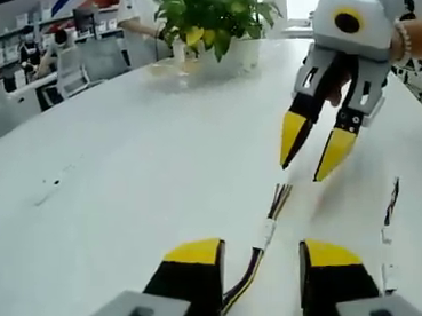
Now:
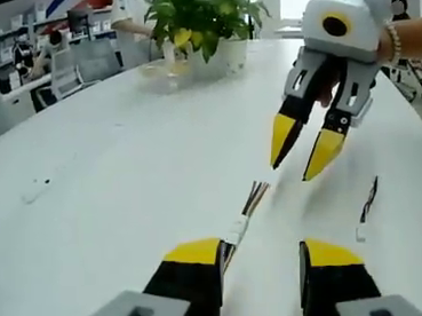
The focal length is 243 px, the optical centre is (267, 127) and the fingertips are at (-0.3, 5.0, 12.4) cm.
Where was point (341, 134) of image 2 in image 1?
[352, 133]
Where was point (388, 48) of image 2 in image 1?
[398, 47]
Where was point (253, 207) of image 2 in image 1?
[278, 211]
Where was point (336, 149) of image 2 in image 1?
[348, 149]
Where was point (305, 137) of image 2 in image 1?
[316, 136]
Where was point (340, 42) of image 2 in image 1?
[352, 40]
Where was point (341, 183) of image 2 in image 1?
[358, 185]
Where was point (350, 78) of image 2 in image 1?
[362, 76]
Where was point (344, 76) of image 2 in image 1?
[356, 74]
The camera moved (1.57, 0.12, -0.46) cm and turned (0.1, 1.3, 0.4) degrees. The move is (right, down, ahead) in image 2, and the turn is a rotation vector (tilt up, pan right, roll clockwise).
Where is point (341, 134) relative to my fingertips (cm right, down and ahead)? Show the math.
Same point in image 1: (352, 133)
Lens distortion: too large to triangulate
Depth by eye ≈ 20.3 cm
Right of the camera ≈ 6.4 cm
Down from the camera ≈ 0.6 cm
From the fingertips = (right, down, depth) - fingertips = (6.4, 0.6, 20.3) - (-0.3, 5.0, 12.4) = (6.7, -4.4, 7.9) cm
If I closed now, would that point be between the fingertips? no
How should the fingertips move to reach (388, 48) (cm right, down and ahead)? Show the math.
Same point in image 1: (398, 47)
Lens distortion: too large to triangulate
Depth by eye ≈ 24.6 cm
Right of the camera ≈ 14.0 cm
Down from the camera ≈ -9.1 cm
From the fingertips = (right, down, depth) - fingertips = (14.0, -9.1, 24.6) - (-0.3, 5.0, 12.4) = (14.3, -14.1, 12.2) cm
If I closed now, would that point be between the fingertips? no
